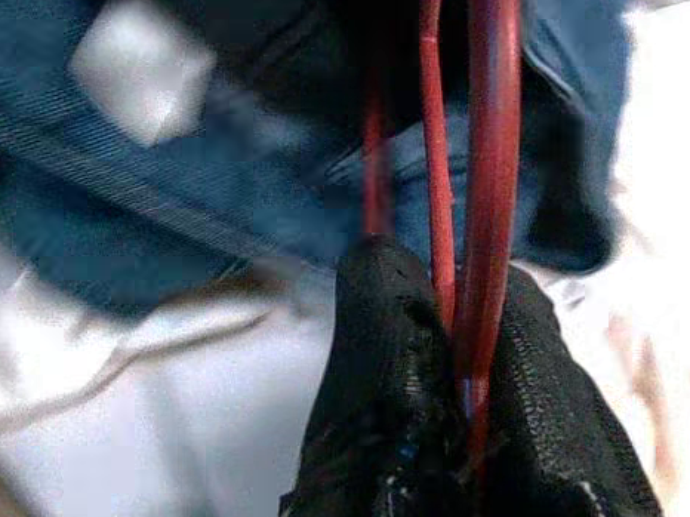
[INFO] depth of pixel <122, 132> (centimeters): 16.0
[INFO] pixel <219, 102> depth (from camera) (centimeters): 17.0
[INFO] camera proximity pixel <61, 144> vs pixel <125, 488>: pixel <61, 144>
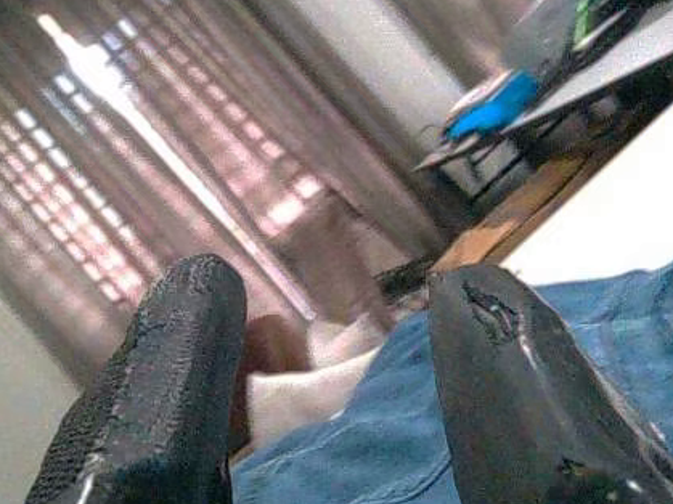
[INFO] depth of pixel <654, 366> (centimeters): 26.2
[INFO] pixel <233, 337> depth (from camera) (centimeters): 7.7
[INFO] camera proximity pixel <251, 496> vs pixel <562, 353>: pixel <562, 353>
